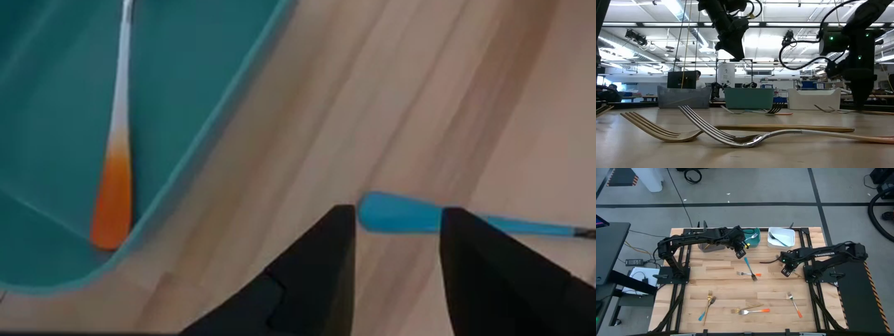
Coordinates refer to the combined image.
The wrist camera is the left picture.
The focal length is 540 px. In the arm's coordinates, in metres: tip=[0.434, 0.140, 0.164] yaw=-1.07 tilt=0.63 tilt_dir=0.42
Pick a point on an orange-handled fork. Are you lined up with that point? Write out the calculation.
Orange-handled fork: at (125, 57)
Going straight down, the gripper lands at: (361, 273)
Gap right in the image ≈ -0.122 m
Gap up in the image ≈ 0.107 m
Image right, in the arm's axes = (cos(yaw), sin(yaw)) = (cos(-1.07), sin(-1.07)) = (0.480, -0.877)
Image up, in the arm's axes = (-sin(yaw), cos(yaw)) = (0.877, 0.480)
Move = gap right · image right + gap up · image up = -0.122 · (0.480, -0.877) + 0.107 · (0.877, 0.480) = (0.035, 0.158) m
New position = tip + move = (0.434, 0.140) + (0.035, 0.158) = (0.469, 0.298) m
Distance to move = √(0.035² + 0.158²) = 0.162 m
Lined up (within 0.02 m)? 0.162 ≥ 0.02, so no
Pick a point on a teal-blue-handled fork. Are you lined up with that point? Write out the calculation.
Teal-blue-handled fork: at (555, 230)
Going straight down, the gripper lands at: (361, 273)
Gap right in the image ≈ 0.102 m
Gap up in the image ≈ 0.022 m
Image right, in the arm's axes = (cos(yaw), sin(yaw)) = (cos(-1.07), sin(-1.07)) = (0.480, -0.877)
Image up, in the arm's axes = (-sin(yaw), cos(yaw)) = (0.877, 0.480)
Move = gap right · image right + gap up · image up = 0.102 · (0.480, -0.877) + 0.022 · (0.877, 0.480) = (0.068, -0.079) m
New position = tip + move = (0.434, 0.140) + (0.068, -0.079) = (0.502, 0.061) m
Distance to move = √(0.068² + (-0.079)²) = 0.104 m
Lined up (within 0.02 m)? 0.104 ≥ 0.02, so no
